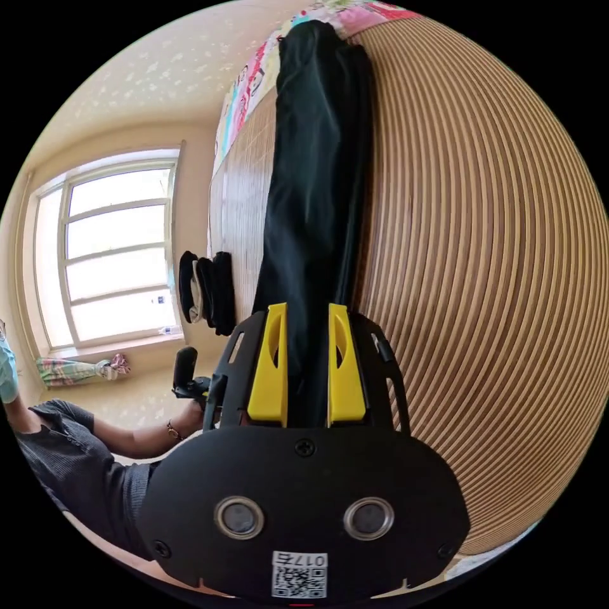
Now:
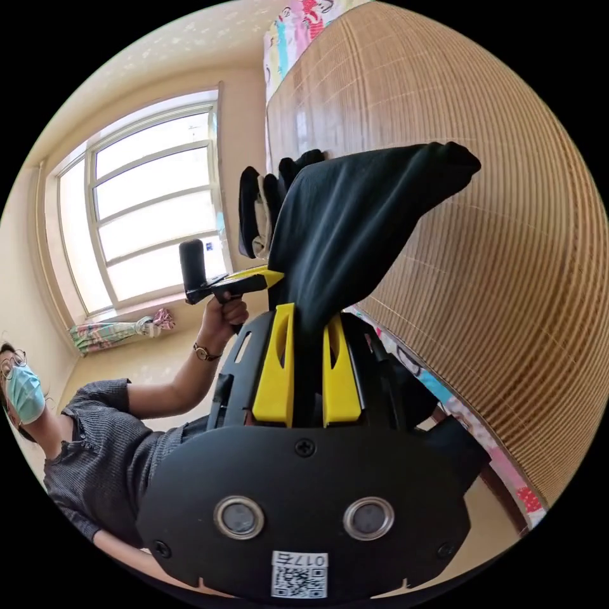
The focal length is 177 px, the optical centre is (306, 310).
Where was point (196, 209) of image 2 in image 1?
[151, 262]
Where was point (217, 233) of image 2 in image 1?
[168, 288]
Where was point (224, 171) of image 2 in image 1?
[176, 232]
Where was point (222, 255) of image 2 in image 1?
[172, 308]
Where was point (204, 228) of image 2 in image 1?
[158, 281]
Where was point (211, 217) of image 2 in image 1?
[164, 272]
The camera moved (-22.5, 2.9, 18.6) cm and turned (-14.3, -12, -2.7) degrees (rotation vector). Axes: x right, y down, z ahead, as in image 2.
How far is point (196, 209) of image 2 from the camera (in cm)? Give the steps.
Match in image 1: (151, 262)
Lens distortion: too large to triangulate
Estimated depth ≈ 132.2 cm
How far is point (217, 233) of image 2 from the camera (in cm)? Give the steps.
Match in image 1: (168, 288)
Lens distortion: too large to triangulate
Estimated depth ≈ 147.5 cm
